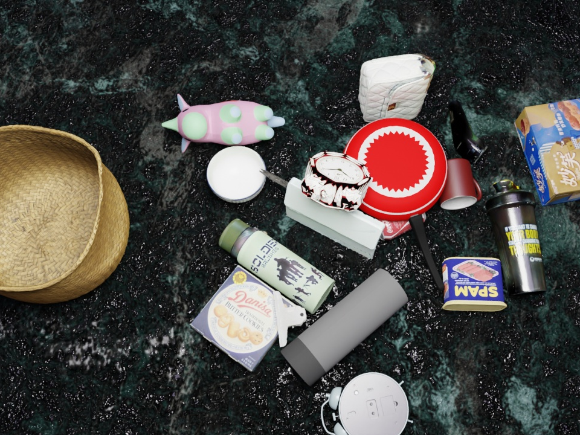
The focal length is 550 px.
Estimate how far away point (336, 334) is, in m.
0.977
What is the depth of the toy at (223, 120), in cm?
114.4
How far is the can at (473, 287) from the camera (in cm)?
106.6
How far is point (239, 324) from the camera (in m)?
1.016
